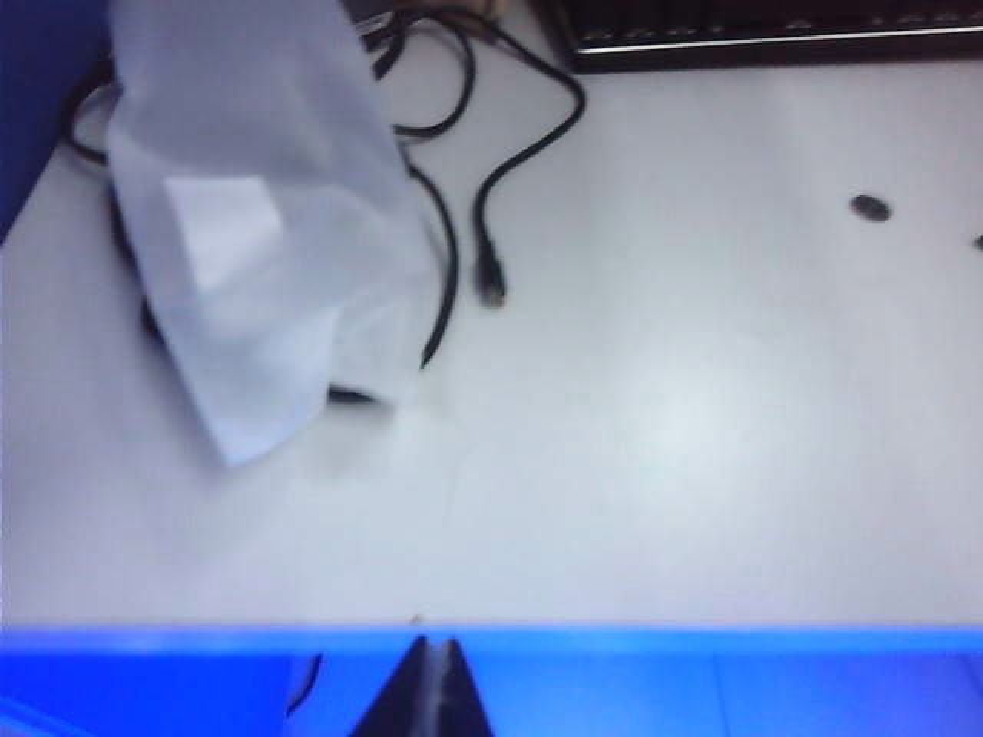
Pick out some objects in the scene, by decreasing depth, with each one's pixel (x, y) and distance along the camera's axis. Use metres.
1. black cable: [397, 33], 0.387 m
2. black keyboard: [593, 34], 0.371 m
3. black cable: [100, 74], 0.336 m
4. black cable: [452, 272], 0.282 m
5. black cable: [492, 286], 0.280 m
6. white plastic bag: [274, 224], 0.259 m

